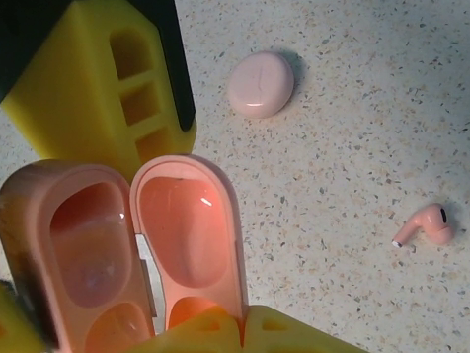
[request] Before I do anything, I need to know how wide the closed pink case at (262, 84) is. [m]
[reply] 0.048 m
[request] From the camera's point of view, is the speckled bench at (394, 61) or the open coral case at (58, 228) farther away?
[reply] The speckled bench
